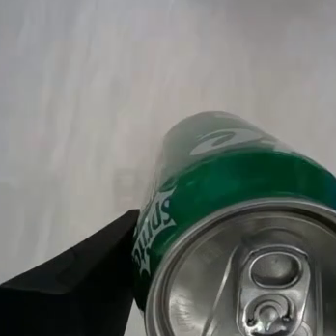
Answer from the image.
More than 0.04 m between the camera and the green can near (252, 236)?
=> Yes.
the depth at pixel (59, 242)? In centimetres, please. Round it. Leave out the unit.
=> 24
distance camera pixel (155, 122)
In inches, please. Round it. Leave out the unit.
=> 9
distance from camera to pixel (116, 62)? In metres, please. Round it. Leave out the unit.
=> 0.23
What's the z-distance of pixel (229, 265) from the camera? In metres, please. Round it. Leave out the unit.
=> 0.07
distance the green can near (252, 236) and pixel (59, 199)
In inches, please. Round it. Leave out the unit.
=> 8
